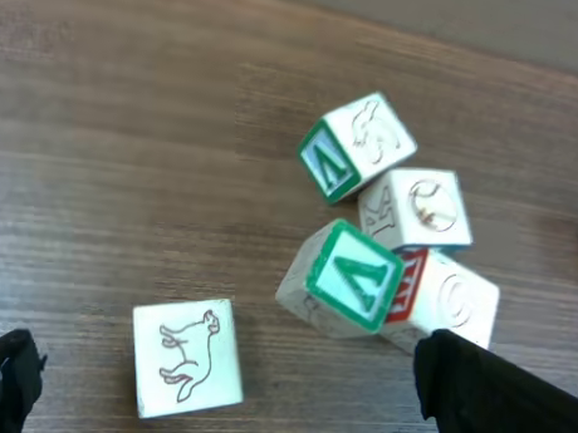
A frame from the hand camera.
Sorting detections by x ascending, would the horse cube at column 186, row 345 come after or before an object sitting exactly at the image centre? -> before
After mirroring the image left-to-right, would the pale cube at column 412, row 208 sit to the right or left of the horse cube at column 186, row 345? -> left
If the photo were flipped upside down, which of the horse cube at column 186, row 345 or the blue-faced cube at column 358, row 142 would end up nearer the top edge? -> the horse cube
